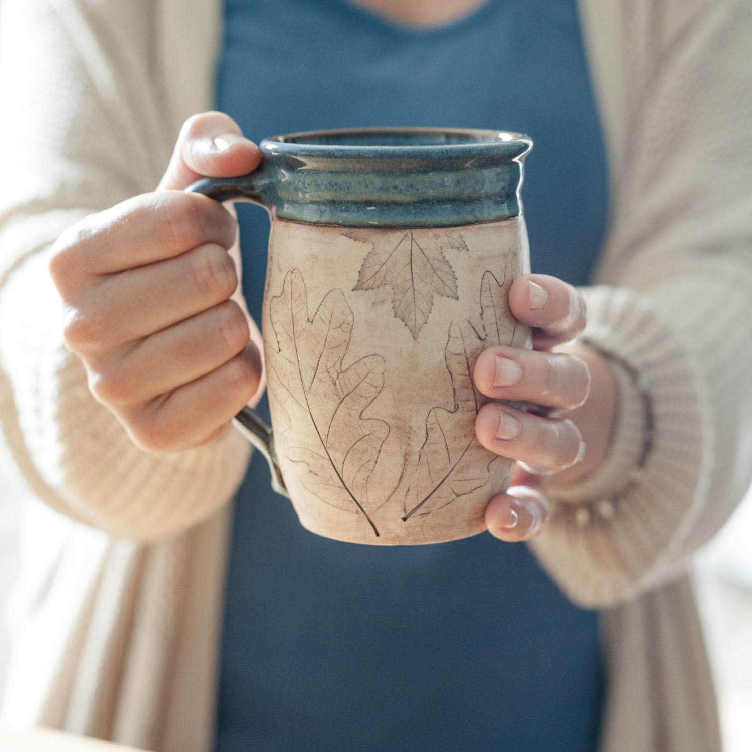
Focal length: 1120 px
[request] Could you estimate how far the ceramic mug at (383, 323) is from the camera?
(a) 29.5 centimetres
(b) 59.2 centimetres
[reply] (a) 29.5 centimetres
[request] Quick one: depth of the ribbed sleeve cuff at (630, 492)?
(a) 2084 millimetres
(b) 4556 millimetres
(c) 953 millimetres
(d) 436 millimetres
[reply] (d) 436 millimetres
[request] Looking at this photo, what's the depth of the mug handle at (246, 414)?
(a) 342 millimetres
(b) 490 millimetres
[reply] (a) 342 millimetres
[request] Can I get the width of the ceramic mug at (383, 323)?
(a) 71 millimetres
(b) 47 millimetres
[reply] (a) 71 millimetres
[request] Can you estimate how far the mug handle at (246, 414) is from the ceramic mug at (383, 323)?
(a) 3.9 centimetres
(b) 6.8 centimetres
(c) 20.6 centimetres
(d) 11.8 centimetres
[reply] (b) 6.8 centimetres
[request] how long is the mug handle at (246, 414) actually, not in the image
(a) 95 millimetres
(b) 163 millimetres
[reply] (a) 95 millimetres
